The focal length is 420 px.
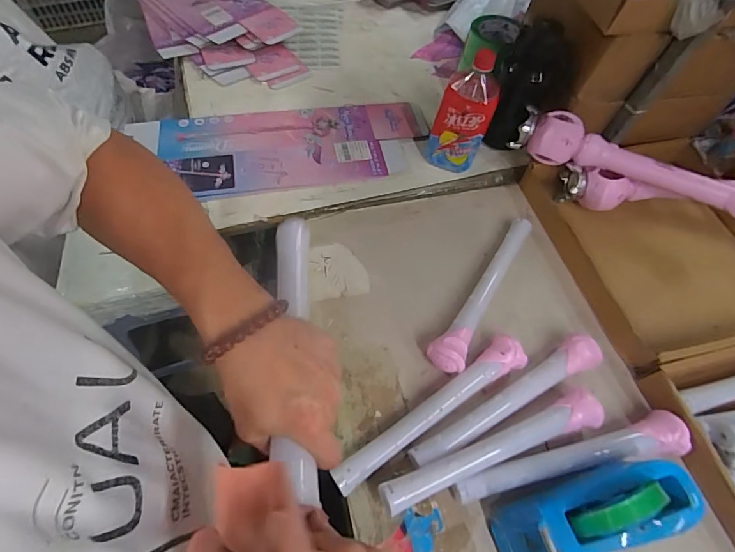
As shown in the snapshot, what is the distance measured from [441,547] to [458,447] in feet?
0.37

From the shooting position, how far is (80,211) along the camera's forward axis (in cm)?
28.3

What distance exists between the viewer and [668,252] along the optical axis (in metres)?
0.76

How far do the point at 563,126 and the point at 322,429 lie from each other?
2.125 ft

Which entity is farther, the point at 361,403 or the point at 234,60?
the point at 234,60

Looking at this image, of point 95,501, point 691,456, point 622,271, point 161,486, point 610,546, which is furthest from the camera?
point 622,271

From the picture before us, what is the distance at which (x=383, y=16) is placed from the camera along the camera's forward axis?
3.567ft

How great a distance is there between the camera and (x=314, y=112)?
2.780 feet

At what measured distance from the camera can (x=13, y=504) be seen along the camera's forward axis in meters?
0.19

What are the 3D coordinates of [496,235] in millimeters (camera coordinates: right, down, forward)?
(226, -74, 747)

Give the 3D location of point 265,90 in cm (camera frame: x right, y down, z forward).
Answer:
(-22.7, -41.0, 88.2)

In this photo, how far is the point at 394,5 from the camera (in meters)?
1.09

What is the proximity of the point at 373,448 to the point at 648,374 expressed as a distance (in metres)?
0.41

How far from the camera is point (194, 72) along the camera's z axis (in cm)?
89.2

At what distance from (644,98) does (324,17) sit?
2.550 ft

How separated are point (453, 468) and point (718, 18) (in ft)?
2.25

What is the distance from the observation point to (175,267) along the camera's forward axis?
0.28m

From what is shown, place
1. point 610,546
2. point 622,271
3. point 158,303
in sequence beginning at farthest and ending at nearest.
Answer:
1. point 158,303
2. point 622,271
3. point 610,546

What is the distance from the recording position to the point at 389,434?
1.774 ft

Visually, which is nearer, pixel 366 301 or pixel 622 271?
pixel 366 301

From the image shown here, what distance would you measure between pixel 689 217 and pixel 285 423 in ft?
2.84

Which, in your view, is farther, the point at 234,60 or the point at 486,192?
the point at 234,60

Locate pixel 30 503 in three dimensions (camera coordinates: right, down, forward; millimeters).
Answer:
(-163, 109, 197)
